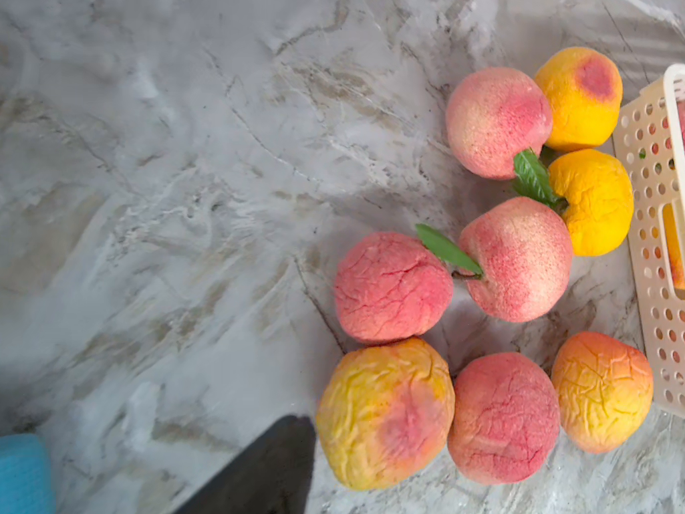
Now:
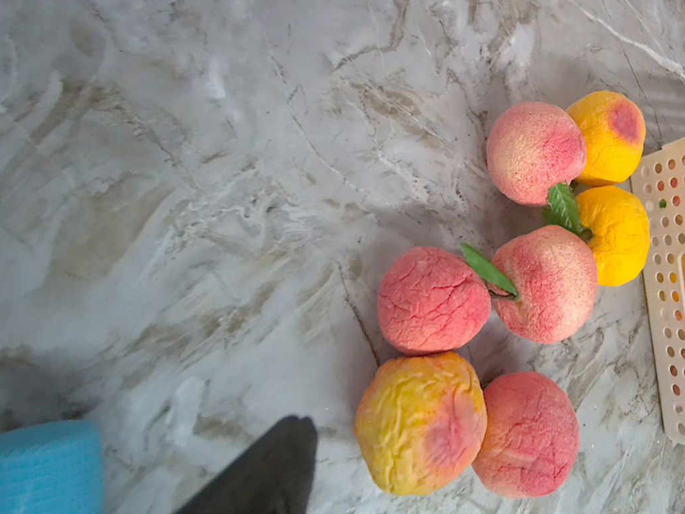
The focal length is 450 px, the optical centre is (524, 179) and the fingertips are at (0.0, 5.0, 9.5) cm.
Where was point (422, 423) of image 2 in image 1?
[374, 416]
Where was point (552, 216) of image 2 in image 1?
[523, 187]
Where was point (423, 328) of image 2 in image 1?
[375, 317]
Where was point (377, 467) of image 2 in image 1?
[334, 463]
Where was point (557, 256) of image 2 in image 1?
[518, 229]
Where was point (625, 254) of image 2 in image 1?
[603, 221]
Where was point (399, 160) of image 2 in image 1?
[353, 144]
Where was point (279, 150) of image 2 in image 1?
[220, 146]
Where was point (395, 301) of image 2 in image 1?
[345, 291]
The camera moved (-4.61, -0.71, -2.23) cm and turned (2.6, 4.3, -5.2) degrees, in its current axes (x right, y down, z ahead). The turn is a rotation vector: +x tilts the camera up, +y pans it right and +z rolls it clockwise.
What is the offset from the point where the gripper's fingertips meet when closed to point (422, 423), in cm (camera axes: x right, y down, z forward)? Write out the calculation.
In image 1: (374, 416)
Lens distortion: small
With the camera's turn undone = (374, 416) rotated by (-2.6, -4.3, 5.2) degrees = (308, 433)
Disparity in x = 308 - 422 = -114 px
Pixels from centre = 308 - 524 = -216 px
Depth = (focal length × move right - pixels from centre × move ahead) / disparity = (450 × (-4.61) - (-216) × (-2.23)) / (-114) = (-2074.5 - 481.68) / (-114) = -2556.18 / (-114) = 22.4 cm
Right of the camera ≈ -5.1 cm
Down from the camera ≈ 11.3 cm
From the fingertips = (right, down, depth) - fingertips = (-5.1, 11.3, 22.4) - (0.0, 5.0, 9.5) = (-5.1, 6.3, 12.9) cm
Would the fingertips close on that exact spot? no
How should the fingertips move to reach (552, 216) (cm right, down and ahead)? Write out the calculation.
In image 1: (523, 187)
Lens distortion: small
With the camera's turn undone = (523, 187) rotated by (-2.6, -4.3, 5.2) degrees = (488, 206)
Disparity in x = 488 - 552 = -64 px
Pixels from centre = 488 - 524 = -36 px
Depth = (focal length × move right - pixels from centre × move ahead) / disparity = (450 × (-4.61) - (-36) × (-2.23)) / (-64) = (-2074.5 - 80.28) / (-64) = -2154.78 / (-64) = 33.7 cm
Right of the camera ≈ 2.1 cm
Down from the camera ≈ 2.5 cm
From the fingertips = (right, down, depth) - fingertips = (2.1, 2.5, 33.7) - (0.0, 5.0, 9.5) = (2.1, -2.5, 24.2) cm
Would the fingertips close on that exact spot? no
